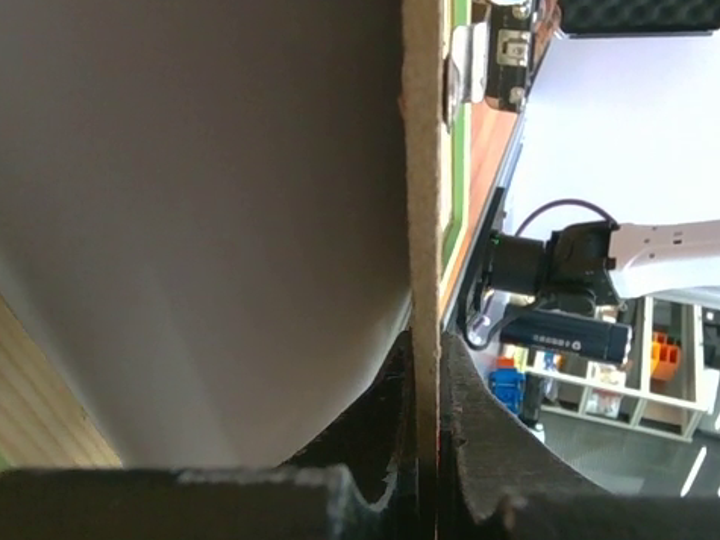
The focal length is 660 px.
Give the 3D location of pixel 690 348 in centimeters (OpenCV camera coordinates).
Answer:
(231.0, 54.8, 434.6)

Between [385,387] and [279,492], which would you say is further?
[385,387]

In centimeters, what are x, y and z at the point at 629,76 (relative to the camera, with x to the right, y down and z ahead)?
(36.1, -25.9, 83.8)

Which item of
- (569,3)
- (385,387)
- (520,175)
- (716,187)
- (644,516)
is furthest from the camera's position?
(520,175)

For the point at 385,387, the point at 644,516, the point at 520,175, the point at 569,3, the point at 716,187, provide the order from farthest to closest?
1. the point at 520,175
2. the point at 716,187
3. the point at 569,3
4. the point at 385,387
5. the point at 644,516

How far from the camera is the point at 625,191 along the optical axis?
95.8 centimetres

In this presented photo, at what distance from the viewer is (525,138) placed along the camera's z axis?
0.961 metres

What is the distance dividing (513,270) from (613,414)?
13.142 feet

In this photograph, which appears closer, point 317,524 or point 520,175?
point 317,524

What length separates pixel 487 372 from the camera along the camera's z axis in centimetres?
99.2

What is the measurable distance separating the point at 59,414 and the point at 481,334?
2.173 ft

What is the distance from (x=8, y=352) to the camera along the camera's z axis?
134 mm

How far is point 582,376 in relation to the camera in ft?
14.142

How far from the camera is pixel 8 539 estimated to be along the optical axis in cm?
3.4

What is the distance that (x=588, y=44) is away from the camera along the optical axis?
831mm

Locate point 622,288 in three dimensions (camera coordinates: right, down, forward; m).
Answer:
(0.265, 0.019, 0.637)

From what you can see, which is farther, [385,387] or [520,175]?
[520,175]

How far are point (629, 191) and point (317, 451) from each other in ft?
3.205

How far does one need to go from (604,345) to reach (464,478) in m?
1.011

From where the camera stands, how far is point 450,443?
8.3 centimetres

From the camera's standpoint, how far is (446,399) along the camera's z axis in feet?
0.324

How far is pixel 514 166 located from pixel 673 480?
3.903 metres

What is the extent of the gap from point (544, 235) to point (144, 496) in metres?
1.085
